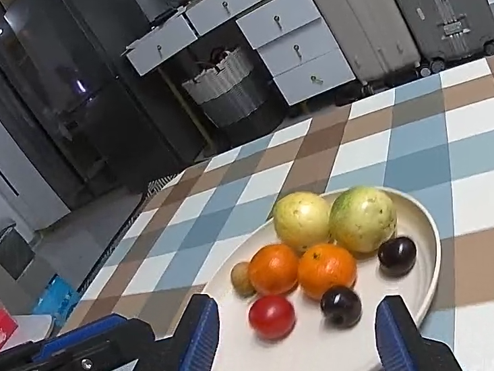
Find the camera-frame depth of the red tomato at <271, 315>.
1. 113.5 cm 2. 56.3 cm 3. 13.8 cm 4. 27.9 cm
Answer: 4.
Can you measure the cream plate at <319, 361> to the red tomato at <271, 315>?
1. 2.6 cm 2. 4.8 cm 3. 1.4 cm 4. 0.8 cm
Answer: 2.
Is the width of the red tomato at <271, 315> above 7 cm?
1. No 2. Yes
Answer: 1.
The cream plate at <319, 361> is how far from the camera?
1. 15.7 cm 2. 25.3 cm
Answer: 2.
